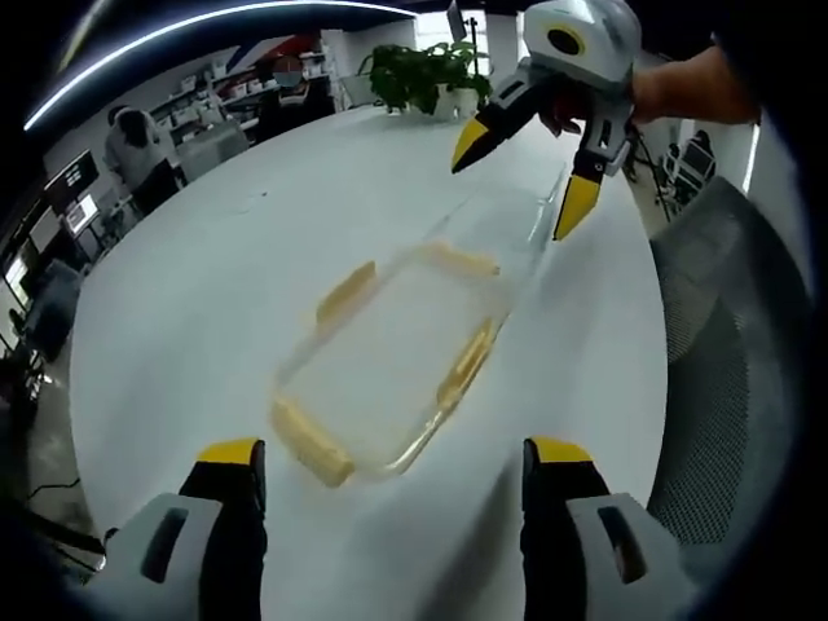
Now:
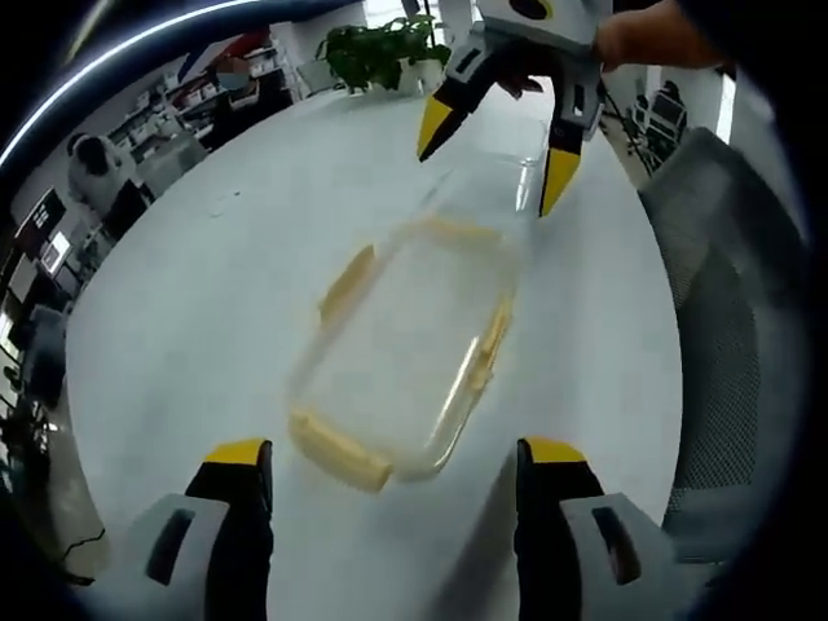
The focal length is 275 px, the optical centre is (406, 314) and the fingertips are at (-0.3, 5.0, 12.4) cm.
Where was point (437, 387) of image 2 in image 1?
[412, 398]
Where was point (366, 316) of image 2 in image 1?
[358, 326]
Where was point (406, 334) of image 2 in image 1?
[392, 347]
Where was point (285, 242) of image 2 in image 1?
[299, 247]
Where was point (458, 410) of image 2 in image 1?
[427, 422]
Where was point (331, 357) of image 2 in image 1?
[320, 359]
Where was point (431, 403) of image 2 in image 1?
[404, 411]
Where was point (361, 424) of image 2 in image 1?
[336, 421]
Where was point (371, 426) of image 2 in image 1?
[344, 424]
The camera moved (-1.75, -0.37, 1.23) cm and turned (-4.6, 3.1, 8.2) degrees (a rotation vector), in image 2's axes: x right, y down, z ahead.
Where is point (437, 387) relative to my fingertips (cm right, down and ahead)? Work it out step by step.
In image 1: (412, 398)
Lens distortion: small
Without the rotation = (412, 398) rotated by (4.6, -3.1, -8.2) degrees = (407, 374)
Disparity in x = 407 - 437 = -30 px
Pixels from centre = 407 - 406 = 1 px
Depth = (focal length * move right - pixels from centre * move ahead) / disparity = (275 * (-1.75) - 1 * 1.23) / (-30) = (-481.25 - 1.23) / (-30) = -482.48 / (-30) = 16.1 cm
Right of the camera ≈ 1.9 cm
Down from the camera ≈ 4.4 cm
Offset = (right, down, depth) - fingertips = (1.9, 4.4, 16.1) - (-0.3, 5.0, 12.4) = (2.2, -0.6, 3.7) cm
Between the fingers? no
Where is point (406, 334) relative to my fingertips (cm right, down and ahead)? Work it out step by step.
In image 1: (392, 347)
Lens distortion: small
Without the rotation = (392, 347) rotated by (4.6, -3.1, -8.2) degrees = (380, 328)
Disparity in x = 380 - 406 = -26 px
Pixels from centre = 380 - 406 = -26 px
Depth = (focal length * move right - pixels from centre * move ahead) / disparity = (275 * (-1.75) - (-26) * 1.23) / (-26) = (-481.25 - (-31.98)) / (-26) = -449.27 / (-26) = 17.3 cm
Right of the camera = (x - centre x) * depth / focal length = (406 - 406) * 17.3 / 275 = 0.0 cm
Down from the camera = (y - centre y) * depth / focal length = (334 - 314) * 17.3 / 275 = 1.3 cm
Offset = (right, down, depth) - fingertips = (0.0, 1.3, 17.3) - (-0.3, 5.0, 12.4) = (0.3, -3.7, 4.9) cm
Between the fingers? no
